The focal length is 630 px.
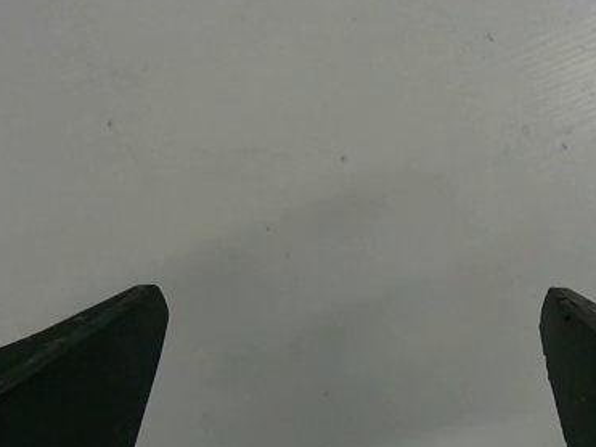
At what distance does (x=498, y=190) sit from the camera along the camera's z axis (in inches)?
10.94

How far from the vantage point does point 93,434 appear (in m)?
0.12

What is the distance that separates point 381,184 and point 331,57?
64 millimetres

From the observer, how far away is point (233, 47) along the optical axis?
0.31 meters

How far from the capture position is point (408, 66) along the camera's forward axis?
0.28 m

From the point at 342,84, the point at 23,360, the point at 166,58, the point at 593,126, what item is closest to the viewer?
the point at 23,360

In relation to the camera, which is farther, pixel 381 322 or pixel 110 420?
pixel 381 322

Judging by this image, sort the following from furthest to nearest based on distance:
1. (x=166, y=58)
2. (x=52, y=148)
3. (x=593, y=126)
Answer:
(x=52, y=148) → (x=166, y=58) → (x=593, y=126)

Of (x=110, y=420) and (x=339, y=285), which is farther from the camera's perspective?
(x=339, y=285)

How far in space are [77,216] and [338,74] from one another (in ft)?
0.52

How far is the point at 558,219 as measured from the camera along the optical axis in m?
0.27

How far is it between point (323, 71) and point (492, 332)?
0.478ft

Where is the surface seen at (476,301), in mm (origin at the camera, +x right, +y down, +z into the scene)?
(84, 37, 287)

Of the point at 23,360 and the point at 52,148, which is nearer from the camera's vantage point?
the point at 23,360

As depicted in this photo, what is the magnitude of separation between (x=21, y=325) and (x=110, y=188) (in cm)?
9.6

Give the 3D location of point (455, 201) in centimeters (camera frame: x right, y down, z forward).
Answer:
(7.3, -1.0, 28.4)

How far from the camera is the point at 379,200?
29.5 cm

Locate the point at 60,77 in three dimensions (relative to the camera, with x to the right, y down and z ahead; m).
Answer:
(-0.121, -0.075, 0.339)

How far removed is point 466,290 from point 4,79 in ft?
0.86

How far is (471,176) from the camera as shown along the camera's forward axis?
0.28 meters

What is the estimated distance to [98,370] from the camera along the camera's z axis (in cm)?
12.2

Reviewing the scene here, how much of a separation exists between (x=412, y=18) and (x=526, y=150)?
3.10 inches

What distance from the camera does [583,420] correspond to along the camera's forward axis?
113 mm
